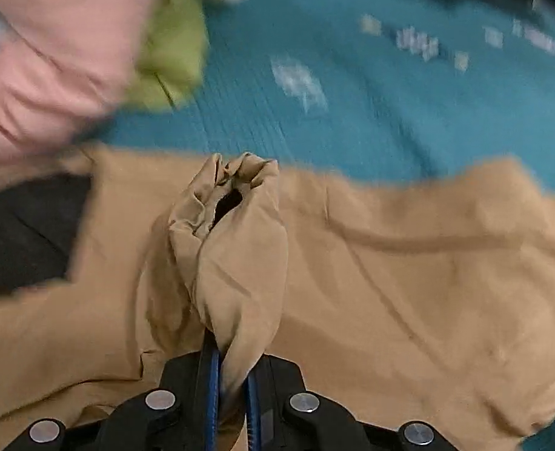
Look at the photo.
distance the collar seen at (13, 238) and the large tan jacket seen at (443, 280)
Give it in m.
0.273 meters
Is the teal quilt seen at (382, 86) or the large tan jacket seen at (443, 280) the nearer one?
the large tan jacket
does the surface at (549, 207) sit further than 0.1 meters away from the lens
yep
Can you tell how far the surface at (16, 288) is from the camera (m)?
0.182 meters
What's the range from the camera to the collar seen at (13, 238) (m)?
0.195 meters
How much more depth does the surface at (168, 105) have than the surface at (53, 119) (m)?
0.103 meters
Range to the surface at (241, 123) (m)?
0.329 meters
